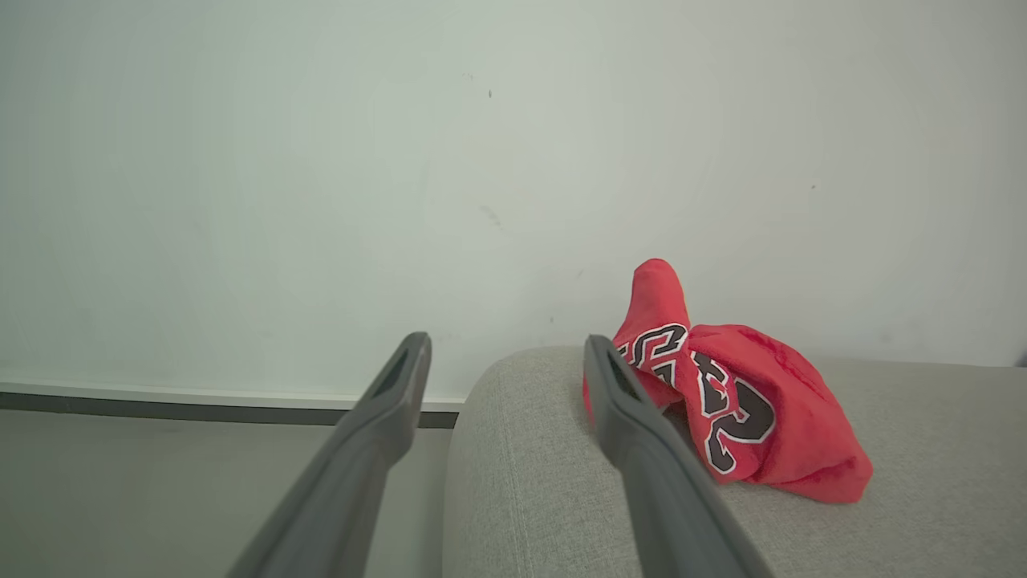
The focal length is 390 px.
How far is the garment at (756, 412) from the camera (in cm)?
27.0
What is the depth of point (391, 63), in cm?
49.5
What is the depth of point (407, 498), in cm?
63.1
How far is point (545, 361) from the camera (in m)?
0.422
